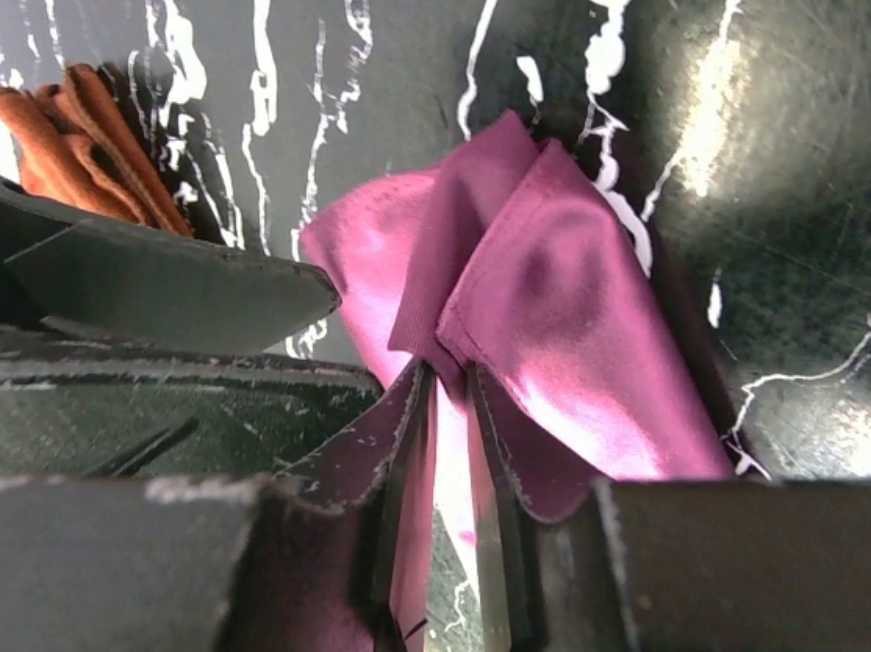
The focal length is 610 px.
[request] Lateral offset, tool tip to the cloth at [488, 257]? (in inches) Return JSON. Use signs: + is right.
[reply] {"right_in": 0.4}
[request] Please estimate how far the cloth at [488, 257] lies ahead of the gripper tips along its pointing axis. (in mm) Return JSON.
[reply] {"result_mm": 15}
